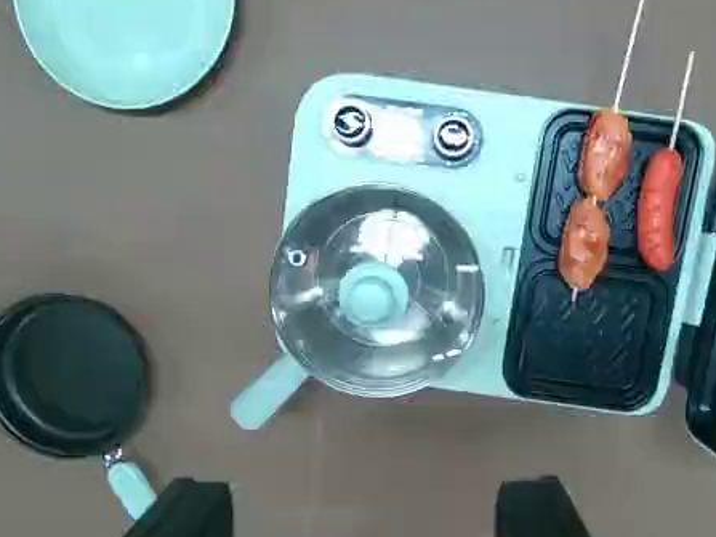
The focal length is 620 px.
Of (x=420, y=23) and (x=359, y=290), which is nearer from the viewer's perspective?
(x=359, y=290)

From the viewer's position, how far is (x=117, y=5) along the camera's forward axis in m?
0.59

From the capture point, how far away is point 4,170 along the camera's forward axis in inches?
24.66

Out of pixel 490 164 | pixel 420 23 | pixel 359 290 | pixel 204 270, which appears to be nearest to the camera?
pixel 359 290

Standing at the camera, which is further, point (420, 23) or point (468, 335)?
point (420, 23)

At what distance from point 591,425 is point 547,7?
1.298 feet

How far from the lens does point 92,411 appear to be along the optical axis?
0.65 m

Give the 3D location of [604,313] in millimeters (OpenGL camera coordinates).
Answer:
(215, -39, -524)

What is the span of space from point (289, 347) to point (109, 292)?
0.852 ft

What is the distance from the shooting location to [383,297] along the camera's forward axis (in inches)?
16.56

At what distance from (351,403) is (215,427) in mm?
142

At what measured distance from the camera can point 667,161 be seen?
1.603 feet

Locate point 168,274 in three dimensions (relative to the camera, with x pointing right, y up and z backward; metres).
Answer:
(-0.183, -0.007, -0.621)

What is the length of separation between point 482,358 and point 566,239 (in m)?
0.13

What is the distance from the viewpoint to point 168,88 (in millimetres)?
585

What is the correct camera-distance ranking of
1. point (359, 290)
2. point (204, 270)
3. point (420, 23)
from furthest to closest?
1. point (204, 270)
2. point (420, 23)
3. point (359, 290)

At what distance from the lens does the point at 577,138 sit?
51.2 cm

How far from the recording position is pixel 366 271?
0.43m

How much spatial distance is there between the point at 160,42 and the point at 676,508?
2.204ft

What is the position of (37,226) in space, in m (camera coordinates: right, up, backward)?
(-0.311, 0.040, -0.629)

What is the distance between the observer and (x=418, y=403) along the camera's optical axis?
0.61m

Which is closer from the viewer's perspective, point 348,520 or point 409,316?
point 409,316

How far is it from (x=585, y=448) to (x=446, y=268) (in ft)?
0.91
